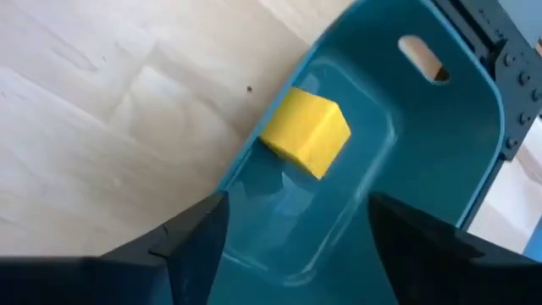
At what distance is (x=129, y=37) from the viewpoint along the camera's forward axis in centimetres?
12.7

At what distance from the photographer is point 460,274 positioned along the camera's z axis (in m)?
0.060

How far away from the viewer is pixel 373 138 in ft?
0.574

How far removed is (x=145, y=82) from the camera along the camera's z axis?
0.432ft

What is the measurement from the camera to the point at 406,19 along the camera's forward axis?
115 millimetres

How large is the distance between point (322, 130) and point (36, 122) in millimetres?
127

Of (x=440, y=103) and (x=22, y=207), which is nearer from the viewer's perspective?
(x=22, y=207)

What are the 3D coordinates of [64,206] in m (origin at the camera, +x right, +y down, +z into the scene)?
(-0.097, 0.025, 0.126)

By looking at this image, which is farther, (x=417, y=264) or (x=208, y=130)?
(x=208, y=130)

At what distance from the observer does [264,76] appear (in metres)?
0.150

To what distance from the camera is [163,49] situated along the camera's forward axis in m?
0.132

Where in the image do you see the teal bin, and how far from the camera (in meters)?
(440, 127), 0.154 meters

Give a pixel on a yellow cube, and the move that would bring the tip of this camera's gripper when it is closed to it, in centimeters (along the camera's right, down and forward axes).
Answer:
[306,131], offset (0.5, -2.8, 1.7)

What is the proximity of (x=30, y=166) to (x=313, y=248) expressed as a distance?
5.95 inches

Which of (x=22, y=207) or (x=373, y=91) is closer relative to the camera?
(x=22, y=207)

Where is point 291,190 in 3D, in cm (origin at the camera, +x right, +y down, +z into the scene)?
(1.1, 2.2, 16.1)

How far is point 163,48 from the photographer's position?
0.435ft

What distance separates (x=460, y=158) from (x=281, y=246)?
109 millimetres

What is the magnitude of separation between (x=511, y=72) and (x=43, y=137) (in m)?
0.275
